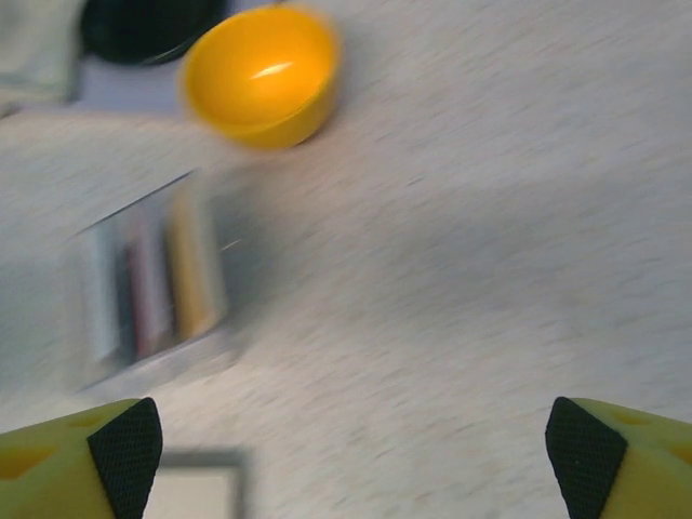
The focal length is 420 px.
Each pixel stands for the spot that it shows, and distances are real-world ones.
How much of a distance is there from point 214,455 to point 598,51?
38.3 centimetres

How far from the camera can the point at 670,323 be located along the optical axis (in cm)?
23.3

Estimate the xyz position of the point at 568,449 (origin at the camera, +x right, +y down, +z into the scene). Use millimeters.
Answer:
(45, 38, 86)

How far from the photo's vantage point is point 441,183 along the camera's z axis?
0.955 feet

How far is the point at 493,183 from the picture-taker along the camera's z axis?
0.932 feet

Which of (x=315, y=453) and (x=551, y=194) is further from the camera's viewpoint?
(x=551, y=194)

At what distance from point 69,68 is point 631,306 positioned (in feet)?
1.59

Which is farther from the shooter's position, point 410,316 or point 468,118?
point 468,118

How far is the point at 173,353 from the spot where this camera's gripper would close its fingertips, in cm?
15.7

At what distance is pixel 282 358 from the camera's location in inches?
10.41

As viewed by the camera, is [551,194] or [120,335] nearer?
[120,335]

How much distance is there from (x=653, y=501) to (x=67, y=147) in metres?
0.44

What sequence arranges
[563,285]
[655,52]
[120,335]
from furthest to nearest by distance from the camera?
[655,52], [563,285], [120,335]

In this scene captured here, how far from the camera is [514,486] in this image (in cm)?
21.8

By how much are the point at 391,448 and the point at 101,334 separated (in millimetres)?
171

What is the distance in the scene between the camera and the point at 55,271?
32.0 cm

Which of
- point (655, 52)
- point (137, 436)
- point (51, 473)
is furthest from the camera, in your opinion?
point (655, 52)

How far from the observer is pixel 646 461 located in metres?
0.07

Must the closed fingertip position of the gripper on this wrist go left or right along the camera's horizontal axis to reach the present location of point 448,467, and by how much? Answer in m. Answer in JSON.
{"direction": "right", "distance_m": 0.053}

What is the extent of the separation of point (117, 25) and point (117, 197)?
0.19 metres

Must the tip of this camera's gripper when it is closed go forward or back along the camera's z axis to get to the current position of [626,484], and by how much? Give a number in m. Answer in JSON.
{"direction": "back", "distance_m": 0.024}

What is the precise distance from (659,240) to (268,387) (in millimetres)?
252

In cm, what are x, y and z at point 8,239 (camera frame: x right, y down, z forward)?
(-27.5, -2.0, 34.0)

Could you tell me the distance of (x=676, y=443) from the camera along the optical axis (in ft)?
0.23

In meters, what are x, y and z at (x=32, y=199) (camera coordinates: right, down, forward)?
(-0.264, -0.054, 0.351)

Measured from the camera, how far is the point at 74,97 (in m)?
0.38

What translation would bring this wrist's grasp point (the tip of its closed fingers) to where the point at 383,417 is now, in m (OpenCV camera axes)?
(0.019, 0.053, 0.148)
